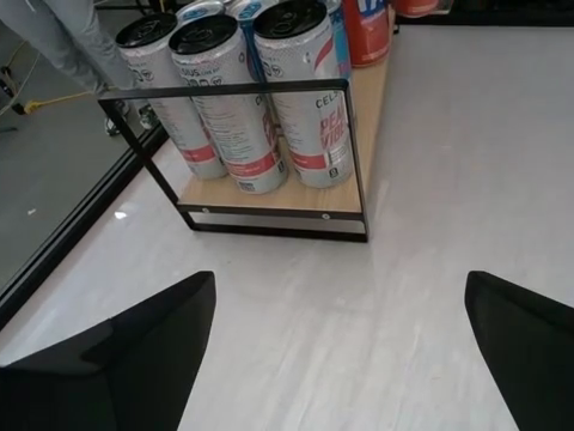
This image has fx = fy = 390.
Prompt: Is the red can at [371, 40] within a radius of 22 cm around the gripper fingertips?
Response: nope

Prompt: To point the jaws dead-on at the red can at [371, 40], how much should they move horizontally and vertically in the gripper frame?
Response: right: 7.1 cm and up: 9.9 cm

